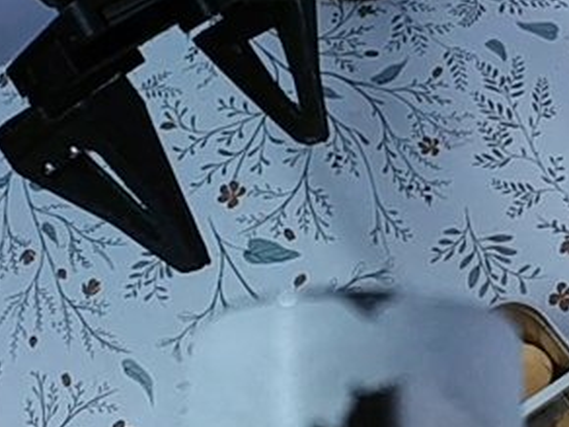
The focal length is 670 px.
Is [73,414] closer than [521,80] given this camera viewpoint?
Yes

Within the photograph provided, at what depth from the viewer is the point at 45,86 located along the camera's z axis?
21.9cm

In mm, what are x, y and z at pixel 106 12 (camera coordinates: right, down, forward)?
(-59, -64, 205)

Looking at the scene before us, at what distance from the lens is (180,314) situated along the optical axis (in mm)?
374

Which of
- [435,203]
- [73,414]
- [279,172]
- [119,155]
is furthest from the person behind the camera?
[279,172]

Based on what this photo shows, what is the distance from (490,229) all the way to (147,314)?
20.2cm

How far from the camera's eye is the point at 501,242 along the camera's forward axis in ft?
1.18

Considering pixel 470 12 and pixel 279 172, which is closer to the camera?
pixel 279 172

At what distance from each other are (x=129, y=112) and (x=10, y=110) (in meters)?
0.34

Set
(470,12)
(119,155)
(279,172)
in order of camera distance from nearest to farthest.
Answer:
(119,155) → (279,172) → (470,12)

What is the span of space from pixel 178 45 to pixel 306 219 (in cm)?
19.6

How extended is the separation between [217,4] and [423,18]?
275mm

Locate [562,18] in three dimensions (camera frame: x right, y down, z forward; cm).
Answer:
(20.3, -14.0, 44.1)

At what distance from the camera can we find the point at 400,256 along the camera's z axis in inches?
14.47

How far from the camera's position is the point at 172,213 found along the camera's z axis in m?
0.22

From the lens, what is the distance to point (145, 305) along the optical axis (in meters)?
0.38

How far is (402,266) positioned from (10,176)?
0.942 ft

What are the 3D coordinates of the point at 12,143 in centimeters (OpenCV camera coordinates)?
(-9.6, -2.3, 22.1)

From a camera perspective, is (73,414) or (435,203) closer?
(73,414)

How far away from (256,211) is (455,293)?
0.13 m

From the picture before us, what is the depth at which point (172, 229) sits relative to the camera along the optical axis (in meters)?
0.23

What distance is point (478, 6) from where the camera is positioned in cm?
46.3

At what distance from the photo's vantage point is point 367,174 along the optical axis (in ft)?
1.32
